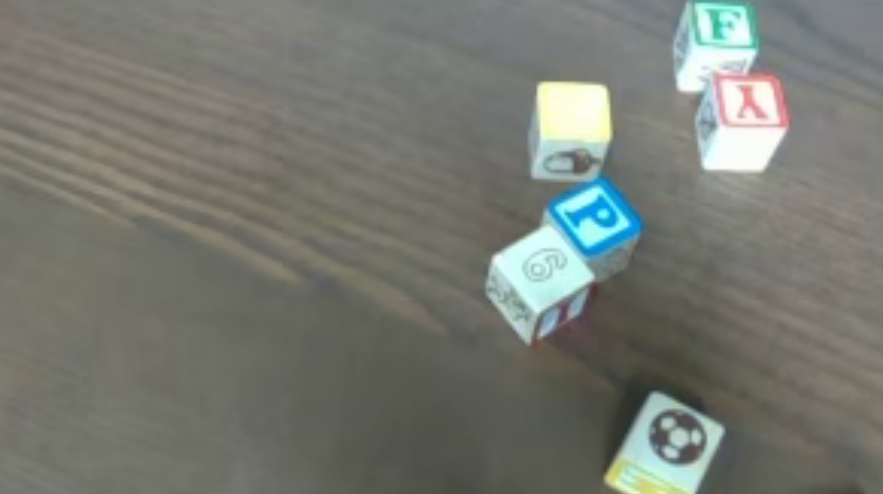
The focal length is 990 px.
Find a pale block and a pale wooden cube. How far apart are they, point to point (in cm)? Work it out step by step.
Pale block: pixel (575, 104), depth ≈ 41.9 cm
Pale wooden cube: pixel (675, 437), depth ≈ 35.6 cm
Difference in the image plane ≈ 14.0 cm
Depth difference = 41.9 - 35.6 = 6.3 cm
Straight-line distance = √(difference in the image plane² + depth difference²) = √(14.0² + 6.3²) = 15.4 cm
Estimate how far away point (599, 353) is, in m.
0.403
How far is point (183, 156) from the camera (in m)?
0.426
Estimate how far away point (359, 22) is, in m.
0.468
